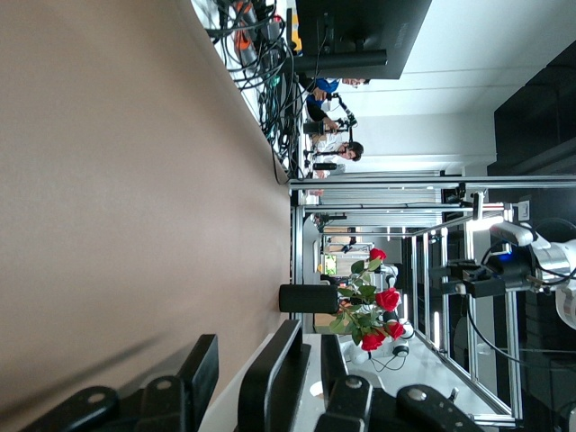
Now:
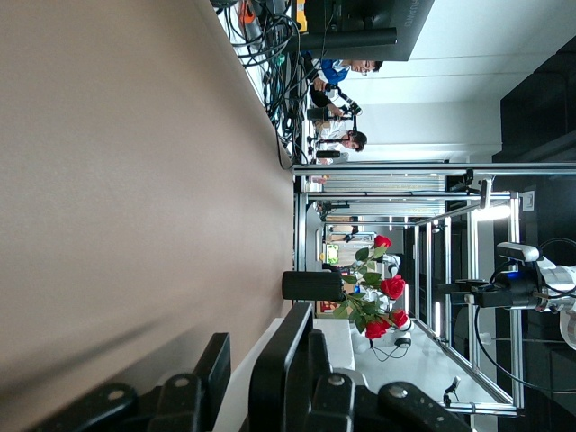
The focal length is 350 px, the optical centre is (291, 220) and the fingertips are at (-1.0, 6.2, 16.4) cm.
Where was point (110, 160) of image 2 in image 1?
[109, 181]
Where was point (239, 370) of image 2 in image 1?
[232, 384]
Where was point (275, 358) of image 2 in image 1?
[265, 373]
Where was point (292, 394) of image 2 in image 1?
[279, 408]
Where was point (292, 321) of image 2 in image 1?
[281, 336]
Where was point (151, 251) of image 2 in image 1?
[150, 268]
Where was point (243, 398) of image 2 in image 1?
[232, 411]
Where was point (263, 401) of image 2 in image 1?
[251, 414]
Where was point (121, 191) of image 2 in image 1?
[121, 212]
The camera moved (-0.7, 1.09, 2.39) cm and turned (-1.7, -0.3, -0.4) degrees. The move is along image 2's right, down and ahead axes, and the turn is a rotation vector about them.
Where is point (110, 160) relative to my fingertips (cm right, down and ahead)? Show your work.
In image 1: (109, 181)
Lens distortion: small
Without the rotation = (109, 181) rotated by (1.7, 0.3, 0.4) degrees = (111, 169)
Parallax in y = 169 - 160 = 9 px, too small to triangulate
Estimated depth: about 27.7 cm
Right of the camera = (x - centre x) * depth / focal length = (110 - 291) * 27.7 / 350 = -14.3 cm
Down from the camera = (y - centre y) * depth / focal length = (160 - 220) * 27.7 / 350 = -4.7 cm
From the fingertips = (right, down, depth) - fingertips = (-14.3, -4.7, 27.7) - (-1.0, 6.2, 16.4) = (-13.3, -10.9, 11.3) cm
If I closed now, would that point be between the fingertips? no
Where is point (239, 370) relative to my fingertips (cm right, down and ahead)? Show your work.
In image 1: (232, 384)
Lens distortion: small
Without the rotation = (232, 384) rotated by (1.7, 0.3, 0.4) degrees = (234, 371)
Parallax in x = 234 - 239 = -5 px, too small to triangulate
Estimated depth: about 21.5 cm
Right of the camera = (x - centre x) * depth / focal length = (239 - 291) * 21.5 / 350 = -3.2 cm
Down from the camera = (y - centre y) * depth / focal length = (370 - 220) * 21.5 / 350 = 9.2 cm
From the fingertips = (right, down, depth) - fingertips = (-3.2, 9.2, 21.5) - (-1.0, 6.2, 16.4) = (-2.2, 3.0, 5.1) cm
If I closed now, would that point be between the fingertips? no
